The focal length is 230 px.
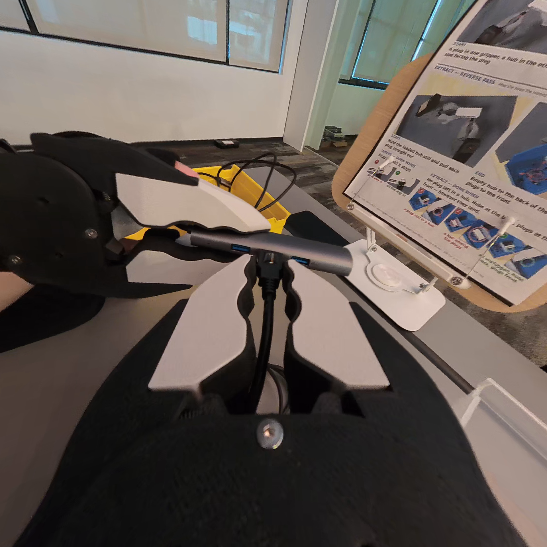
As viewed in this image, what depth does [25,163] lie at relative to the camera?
4.14 inches

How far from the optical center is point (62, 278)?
135 millimetres

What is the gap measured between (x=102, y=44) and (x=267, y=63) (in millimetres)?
1656

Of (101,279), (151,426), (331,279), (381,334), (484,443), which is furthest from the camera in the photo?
(331,279)

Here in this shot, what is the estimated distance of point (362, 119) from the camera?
13.645ft

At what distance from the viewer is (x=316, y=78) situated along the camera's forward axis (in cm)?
269.7

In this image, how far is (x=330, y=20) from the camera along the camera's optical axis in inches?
93.46

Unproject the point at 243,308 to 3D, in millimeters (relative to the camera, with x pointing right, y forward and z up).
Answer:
(-13, 96, -15)

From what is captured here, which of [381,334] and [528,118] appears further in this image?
[528,118]

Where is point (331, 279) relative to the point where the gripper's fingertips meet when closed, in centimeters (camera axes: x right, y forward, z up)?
(12.0, 32.2, -1.9)

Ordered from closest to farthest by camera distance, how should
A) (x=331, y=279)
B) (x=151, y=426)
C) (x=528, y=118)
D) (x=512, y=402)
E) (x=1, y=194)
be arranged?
(x=151, y=426), (x=1, y=194), (x=512, y=402), (x=528, y=118), (x=331, y=279)

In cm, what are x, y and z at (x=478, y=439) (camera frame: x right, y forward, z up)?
(27.4, 30.7, -22.2)

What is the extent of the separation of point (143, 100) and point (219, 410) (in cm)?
297.5

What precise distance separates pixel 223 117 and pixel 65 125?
1515 millimetres

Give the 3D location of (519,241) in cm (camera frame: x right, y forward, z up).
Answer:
(29.6, 27.6, 3.9)

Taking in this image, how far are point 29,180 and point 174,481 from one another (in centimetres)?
14.3

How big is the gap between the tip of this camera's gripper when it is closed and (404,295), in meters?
0.423

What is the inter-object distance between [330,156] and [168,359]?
378.4cm

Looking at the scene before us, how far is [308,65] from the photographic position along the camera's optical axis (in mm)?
2711

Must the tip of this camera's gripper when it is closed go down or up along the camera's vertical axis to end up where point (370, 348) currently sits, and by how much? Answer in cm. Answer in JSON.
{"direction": "down", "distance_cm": 3.1}

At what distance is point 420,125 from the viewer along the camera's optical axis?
0.334 meters

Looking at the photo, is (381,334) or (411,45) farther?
(411,45)

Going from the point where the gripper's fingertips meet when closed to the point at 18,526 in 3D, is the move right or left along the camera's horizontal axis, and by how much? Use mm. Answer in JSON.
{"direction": "left", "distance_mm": 214}

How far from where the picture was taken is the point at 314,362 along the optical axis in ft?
0.229

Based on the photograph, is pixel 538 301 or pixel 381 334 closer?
pixel 381 334

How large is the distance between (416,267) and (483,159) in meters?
1.704

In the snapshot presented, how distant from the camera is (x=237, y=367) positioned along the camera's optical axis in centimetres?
6.9
